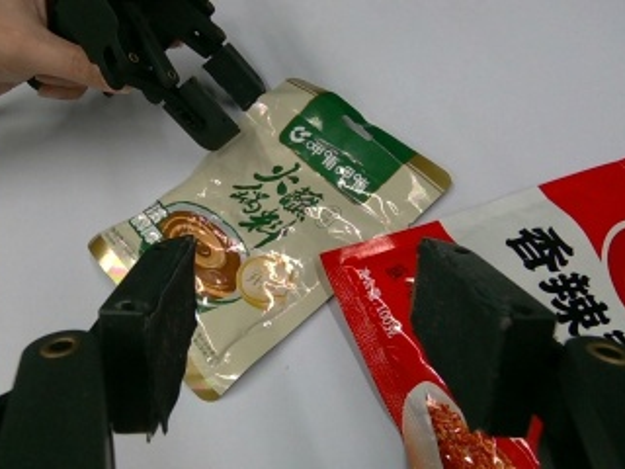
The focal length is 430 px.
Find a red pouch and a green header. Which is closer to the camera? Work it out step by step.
Red pouch: pixel (555, 264), depth ≈ 20.0 cm
Green header: pixel (338, 145), depth ≈ 25.6 cm
Depths: 20.0 < 25.6
Closer to the camera: red pouch
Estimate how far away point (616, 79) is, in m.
0.260
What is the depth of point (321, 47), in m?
0.316
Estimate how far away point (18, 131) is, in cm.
32.7
